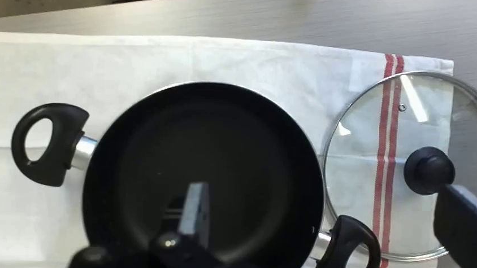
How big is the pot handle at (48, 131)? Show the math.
Physical size ≈ 8.0 cm
Edges: (30, 178), (60, 103)
Size in pixels = √((60 - 30)² + (178 - 103)²) = 81 px
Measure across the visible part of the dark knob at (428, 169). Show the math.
Physical size ≈ 5.8 cm
Edges: (407, 183), (448, 157)
Size in pixels = √((448 - 407)² + (183 - 157)²) = 49 px
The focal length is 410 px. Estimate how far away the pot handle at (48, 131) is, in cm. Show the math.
Distance from the camera = focal length × physical size / size in pixels = 410 × 8.0 / 81 = 40.5 cm
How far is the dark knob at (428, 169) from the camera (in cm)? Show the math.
Distance from the camera = focal length × physical size / size in pixels = 410 × 5.8 / 49 = 48.5 cm
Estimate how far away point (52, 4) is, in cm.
130.5
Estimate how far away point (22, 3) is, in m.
1.30
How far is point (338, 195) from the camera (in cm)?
54.0
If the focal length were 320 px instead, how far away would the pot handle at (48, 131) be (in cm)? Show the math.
Distance from the camera = focal length × physical size / size in pixels = 320 × 8.0 / 81 = 31.6 cm
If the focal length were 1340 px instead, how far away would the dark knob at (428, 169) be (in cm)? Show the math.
Distance from the camera = focal length × physical size / size in pixels = 1340 × 5.8 / 49 = 158.6 cm
